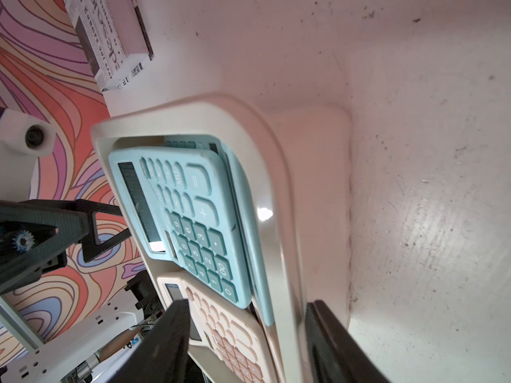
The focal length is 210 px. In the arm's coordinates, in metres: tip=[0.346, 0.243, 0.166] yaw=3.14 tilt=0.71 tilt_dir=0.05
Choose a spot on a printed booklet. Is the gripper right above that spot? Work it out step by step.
Printed booklet: at (111, 43)
Where the gripper would land: (269, 295)
Gap right in the picture ≈ -0.373 m
Gap up in the picture ≈ 0.118 m
Picture right, in the arm's axes = (cos(yaw), sin(yaw)) = (cos(3.14), sin(3.14)) = (-1.000, 0.002)
Picture up, in the arm's axes = (-sin(yaw), cos(yaw)) = (-0.002, -1.000)
Move = gap right × picture right + gap up × picture up = -0.373 × (-1.000, 0.002) + 0.118 × (-0.002, -1.000) = (0.373, -0.119) m
New position = tip + move = (0.346, 0.243) + (0.373, -0.119) = (0.719, 0.124) m
Length of the move = √(0.373² + (-0.119)²) = 0.392 m
Lined up (within 0.02 m)? 0.392 ≥ 0.02, so no
